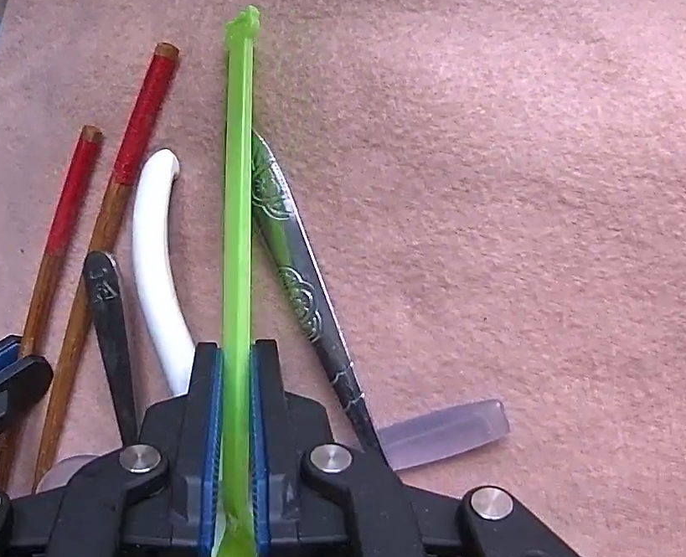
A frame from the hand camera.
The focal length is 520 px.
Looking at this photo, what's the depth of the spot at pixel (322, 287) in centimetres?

12.5 centimeters.

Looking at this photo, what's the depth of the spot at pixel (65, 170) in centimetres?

16.6 centimeters.

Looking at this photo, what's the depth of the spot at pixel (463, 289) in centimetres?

11.7 centimeters.

